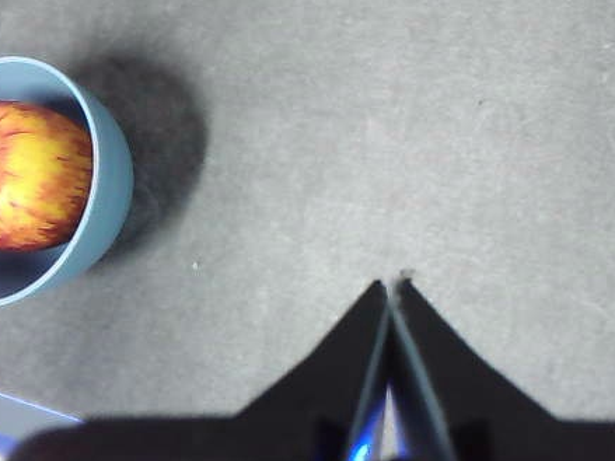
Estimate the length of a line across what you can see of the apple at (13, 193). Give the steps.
Real size: about 7.2 cm
Edges: (13, 101), (13, 250)
Apparent size = 250 - 101 = 149 px
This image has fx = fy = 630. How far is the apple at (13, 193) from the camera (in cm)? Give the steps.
Distance = focal length * real size / apparent size = 630 * 7.2 / 149 = 30.4 cm
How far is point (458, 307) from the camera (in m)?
0.289
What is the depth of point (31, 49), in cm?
38.1
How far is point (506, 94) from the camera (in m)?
0.298
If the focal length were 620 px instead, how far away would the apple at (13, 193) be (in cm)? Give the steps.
Distance = focal length * real size / apparent size = 620 * 7.2 / 149 = 30.0 cm
